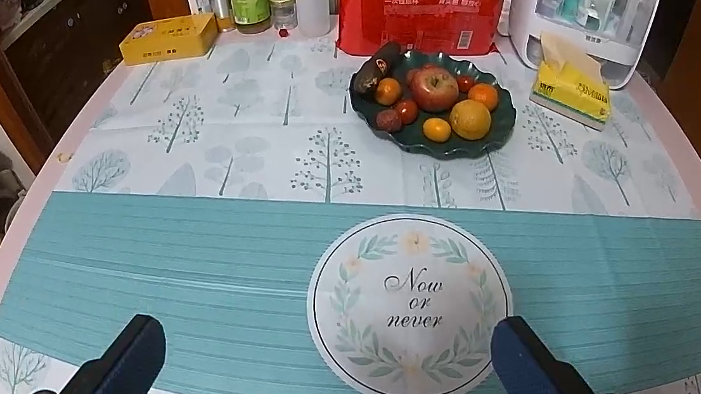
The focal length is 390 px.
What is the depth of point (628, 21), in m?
0.472
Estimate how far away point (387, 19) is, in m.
0.562
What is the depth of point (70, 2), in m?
1.238
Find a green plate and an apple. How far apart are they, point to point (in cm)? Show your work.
Green plate: pixel (408, 138), depth ≈ 48.4 cm
Apple: pixel (433, 89), depth ≈ 48.2 cm
Difference in the image plane ≈ 7.6 cm
Depth difference = 48.4 − 48.2 = 0.2 cm
Distance = √(difference in the image plane² + depth difference²) = √(7.6² + 0.2²) = 7.6 cm
